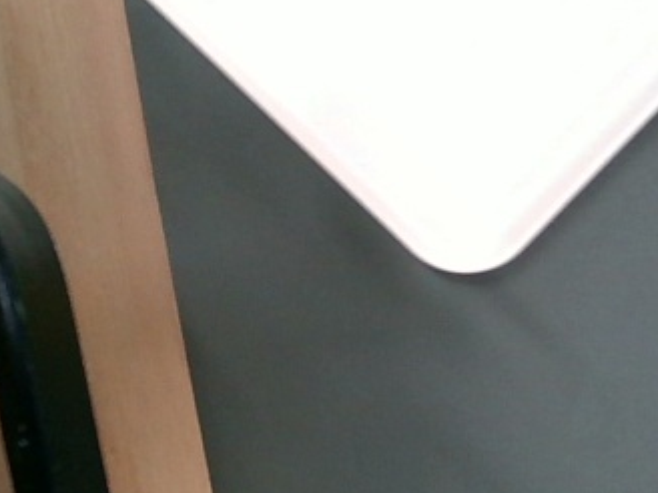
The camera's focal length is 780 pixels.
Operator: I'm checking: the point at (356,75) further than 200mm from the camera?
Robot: Yes.
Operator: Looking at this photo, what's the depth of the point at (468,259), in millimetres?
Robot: Around 360mm.
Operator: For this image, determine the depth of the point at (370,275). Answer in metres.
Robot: Around 0.378m.
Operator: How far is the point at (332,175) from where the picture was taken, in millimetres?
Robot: Around 376mm.
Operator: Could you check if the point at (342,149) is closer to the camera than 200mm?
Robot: No.
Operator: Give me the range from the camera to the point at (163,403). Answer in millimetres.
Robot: Around 214mm.
